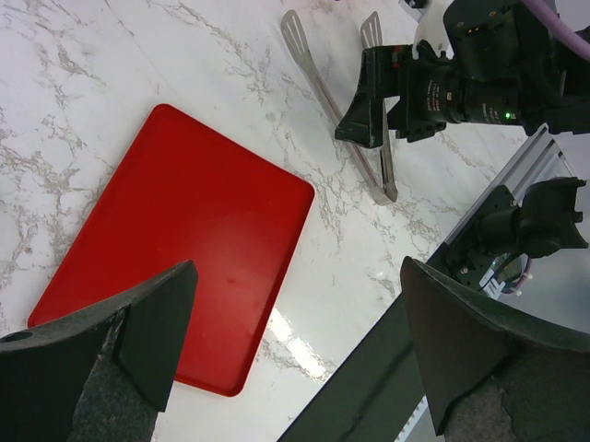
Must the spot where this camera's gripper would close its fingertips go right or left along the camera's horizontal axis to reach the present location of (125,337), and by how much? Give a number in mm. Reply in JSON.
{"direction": "left", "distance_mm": 42}

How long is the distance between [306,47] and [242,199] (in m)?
0.235

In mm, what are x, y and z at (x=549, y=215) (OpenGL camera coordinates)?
(301, 7, -432)

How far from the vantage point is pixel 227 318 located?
371mm

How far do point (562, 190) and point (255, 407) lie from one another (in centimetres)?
43.5

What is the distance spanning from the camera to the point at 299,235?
42.1cm

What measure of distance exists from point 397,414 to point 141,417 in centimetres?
41.6

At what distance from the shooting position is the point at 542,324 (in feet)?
0.262

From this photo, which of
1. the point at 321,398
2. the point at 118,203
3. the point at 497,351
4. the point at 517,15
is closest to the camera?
the point at 497,351

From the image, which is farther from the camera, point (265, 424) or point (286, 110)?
point (286, 110)

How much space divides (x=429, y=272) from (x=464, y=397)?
0.041m

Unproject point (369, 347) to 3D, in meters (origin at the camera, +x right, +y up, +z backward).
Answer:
(0.084, -0.153, -0.438)

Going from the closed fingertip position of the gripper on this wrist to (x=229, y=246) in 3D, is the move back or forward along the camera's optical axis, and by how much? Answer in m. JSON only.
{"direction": "forward", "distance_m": 0.236}

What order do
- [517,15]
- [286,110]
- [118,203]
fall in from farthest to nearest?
1. [286,110]
2. [118,203]
3. [517,15]

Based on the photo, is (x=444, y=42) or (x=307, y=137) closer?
(x=444, y=42)

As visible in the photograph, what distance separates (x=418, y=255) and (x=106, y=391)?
18.44 inches

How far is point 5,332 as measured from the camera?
0.295 metres

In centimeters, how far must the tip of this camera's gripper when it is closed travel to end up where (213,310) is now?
24.5

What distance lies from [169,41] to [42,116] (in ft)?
0.506

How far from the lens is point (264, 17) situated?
0.461m

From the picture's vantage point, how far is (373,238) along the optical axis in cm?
47.3

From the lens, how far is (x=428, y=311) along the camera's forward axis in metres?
0.117

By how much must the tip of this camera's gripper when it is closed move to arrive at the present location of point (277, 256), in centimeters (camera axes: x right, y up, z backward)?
(-2.5, -2.0, -25.8)

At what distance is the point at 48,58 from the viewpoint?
345 mm

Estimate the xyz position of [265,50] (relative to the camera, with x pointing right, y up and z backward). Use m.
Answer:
(-0.045, 0.216, -0.453)

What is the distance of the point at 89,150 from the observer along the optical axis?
1.136ft
